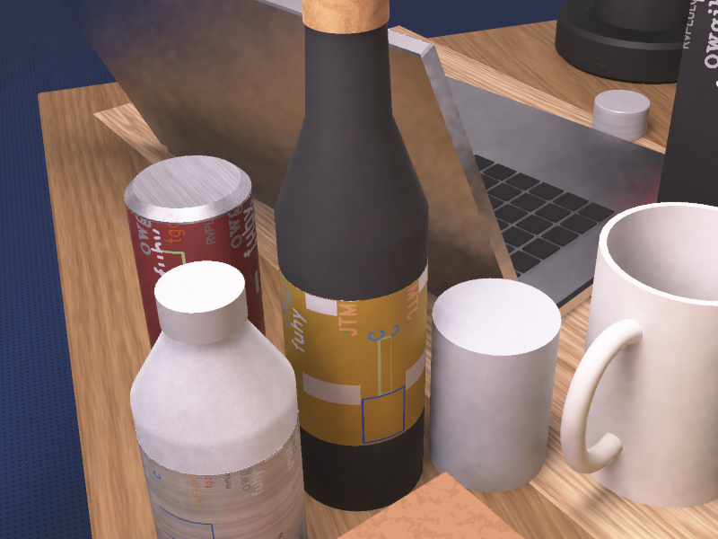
Euclidean the surface at (196, 528)–the bottle at pixel (354, 268) ... 4.3 inches.
Euclidean the cylinder at pixel (621, 114)–the mug at pixel (655, 363) ... 13.9 inches.
Euclidean the surface at (551, 11)–the surface at (703, 499) ... 94.6 inches.
Euclidean the surface at (514, 242)–the surface at (143, 509) ... 10.7 inches.
Euclidean the surface at (69, 12)–the surface at (249, 213) ... 11.3 inches.
the surface at (551, 11) z distance from camera ... 105.2 inches.
the surface at (514, 242) z distance from camera ... 23.3 inches.
nearer the camera, the surface at (143, 509) or the cylinder at pixel (621, 114) ... The surface at (143, 509).
